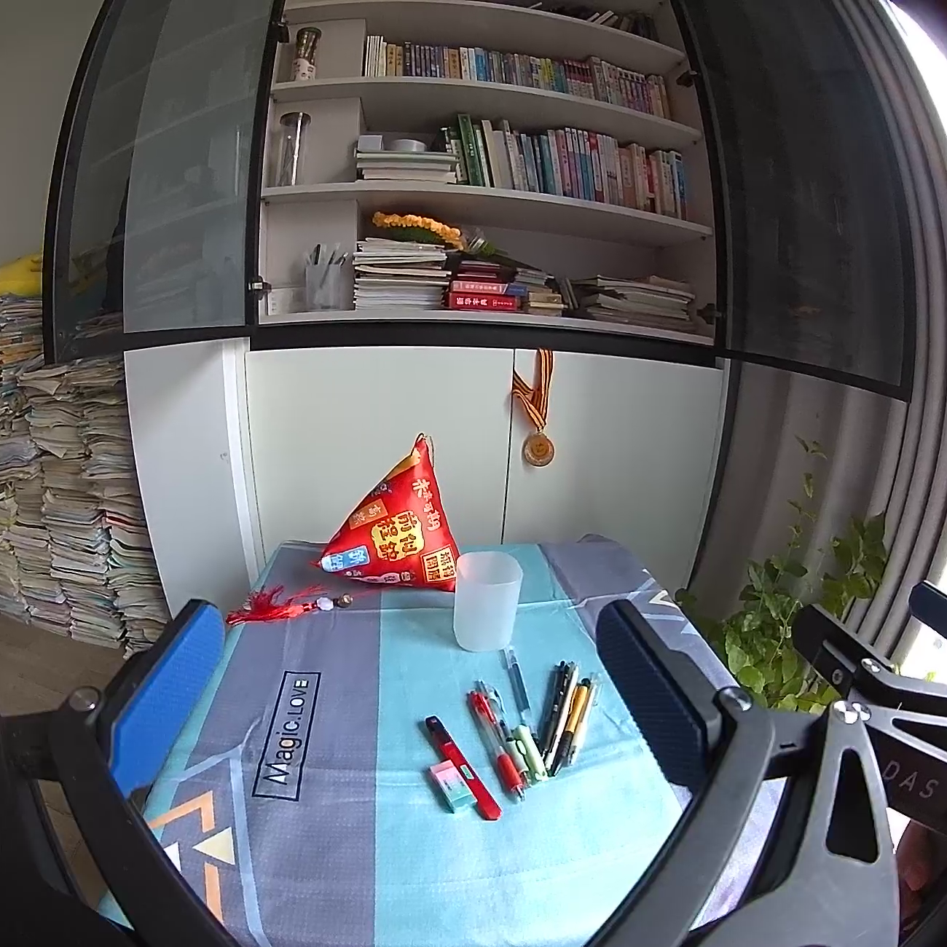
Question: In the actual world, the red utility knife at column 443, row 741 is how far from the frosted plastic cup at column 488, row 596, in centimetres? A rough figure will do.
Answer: That's roughly 16 centimetres.

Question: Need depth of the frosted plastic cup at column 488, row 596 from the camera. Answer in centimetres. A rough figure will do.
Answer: Somewhere near 44 centimetres.

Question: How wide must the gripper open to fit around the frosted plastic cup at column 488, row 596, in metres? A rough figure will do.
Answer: It's about 0.07 metres across.

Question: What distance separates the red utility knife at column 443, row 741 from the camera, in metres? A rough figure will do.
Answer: The camera is 0.34 metres from the red utility knife at column 443, row 741.

